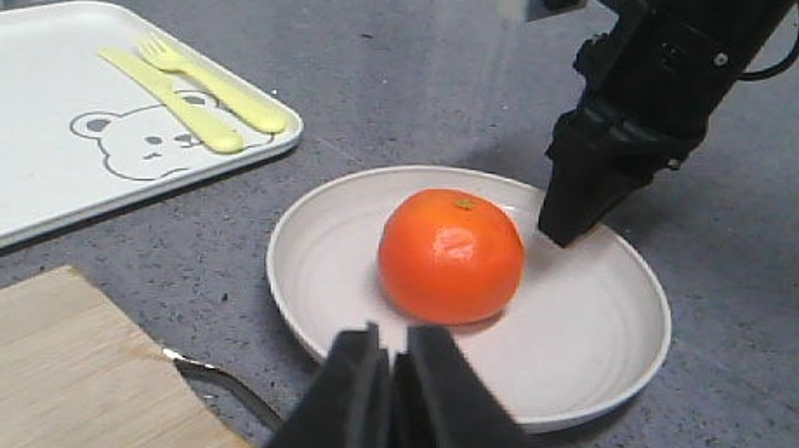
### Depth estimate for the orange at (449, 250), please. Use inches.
15.6 inches

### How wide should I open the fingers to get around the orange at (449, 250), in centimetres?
7.1 centimetres

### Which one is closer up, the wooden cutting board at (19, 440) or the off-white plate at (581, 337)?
the wooden cutting board

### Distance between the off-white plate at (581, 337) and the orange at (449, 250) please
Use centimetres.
8.8 centimetres

